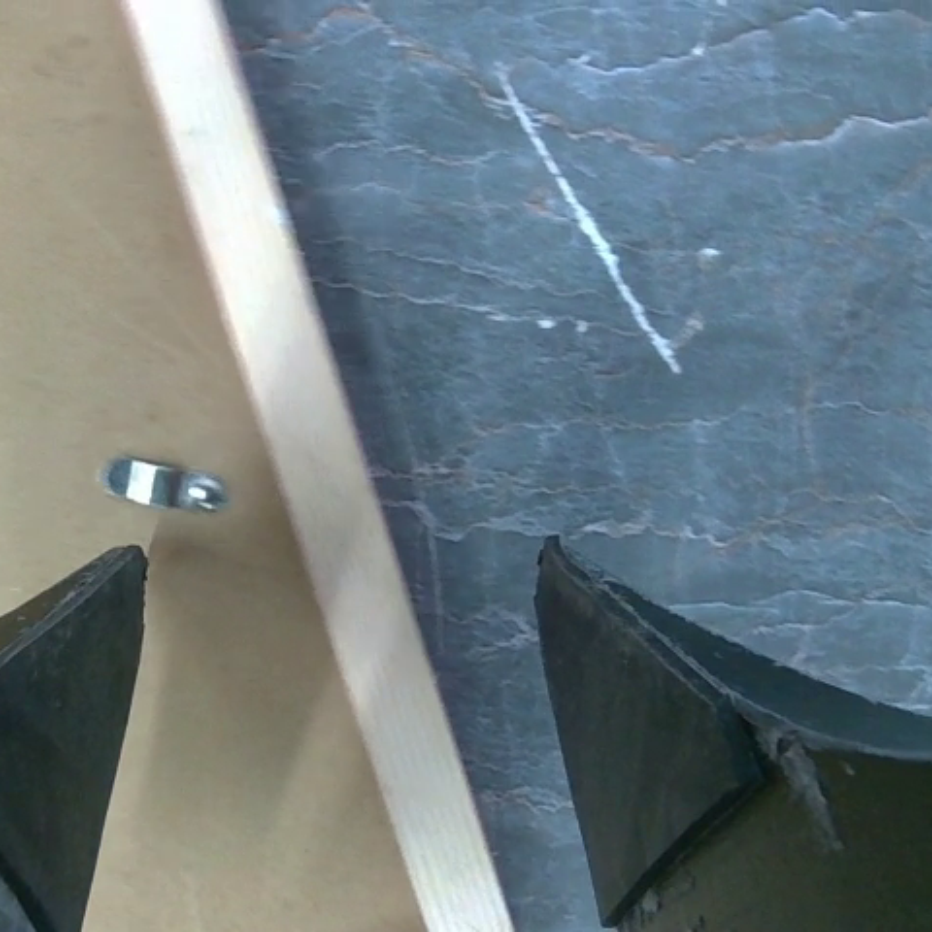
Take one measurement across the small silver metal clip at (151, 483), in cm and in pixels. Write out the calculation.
Actual span ≈ 2.4 cm
Edge pixels: (104, 473), (227, 500)
Apparent span = √((227 − 104)² + (500 − 473)²) = 126 px
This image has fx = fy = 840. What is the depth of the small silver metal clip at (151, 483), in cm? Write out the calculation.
Distance = focal length × actual span / apparent span = 840 × 2.4 / 126 = 16.0 cm
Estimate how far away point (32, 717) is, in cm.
9.5
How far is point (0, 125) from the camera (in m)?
0.16
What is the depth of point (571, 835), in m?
0.17
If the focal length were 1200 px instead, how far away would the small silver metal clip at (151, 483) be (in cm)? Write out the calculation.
Distance = focal length × actual span / apparent span = 1200 × 2.4 / 126 = 22.9 cm
